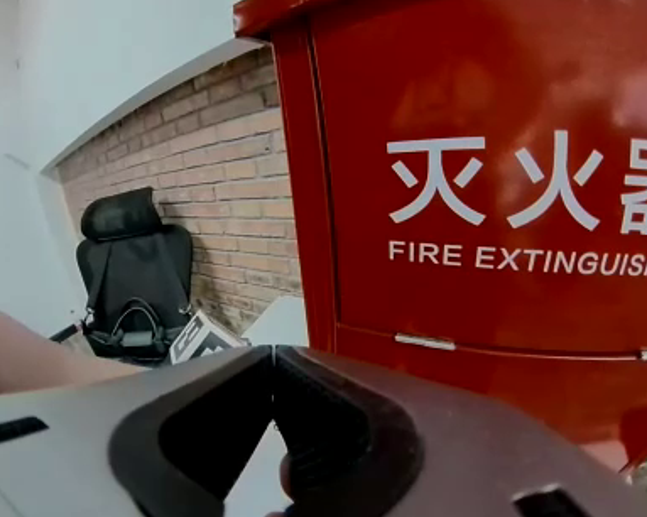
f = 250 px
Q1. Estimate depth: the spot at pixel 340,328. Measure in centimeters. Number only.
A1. 18.7

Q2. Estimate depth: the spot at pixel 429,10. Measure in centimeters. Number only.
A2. 8.2

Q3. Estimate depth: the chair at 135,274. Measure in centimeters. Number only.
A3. 77.9

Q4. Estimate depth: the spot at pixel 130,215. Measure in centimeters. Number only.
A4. 73.3

